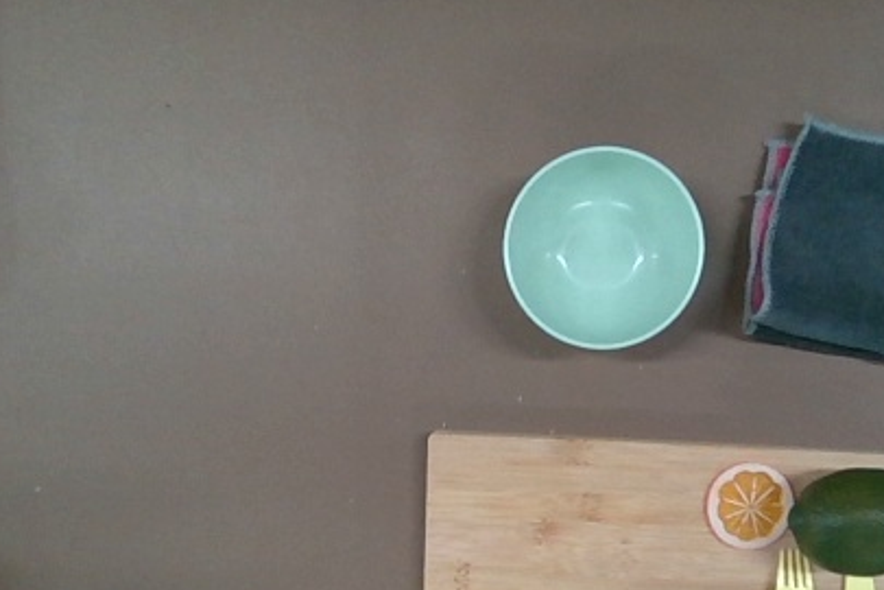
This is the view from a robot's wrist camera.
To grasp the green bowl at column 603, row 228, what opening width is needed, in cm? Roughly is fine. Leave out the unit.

12

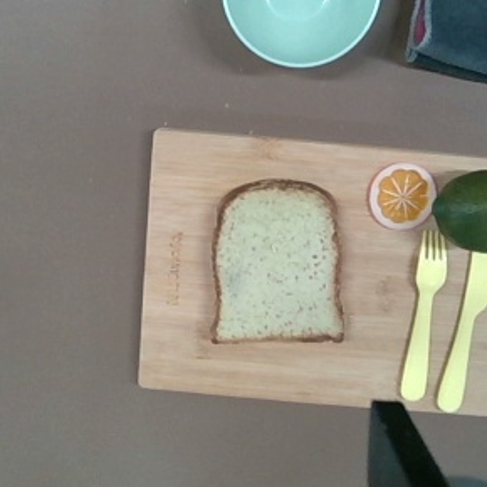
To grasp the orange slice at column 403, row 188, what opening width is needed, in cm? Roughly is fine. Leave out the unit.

6

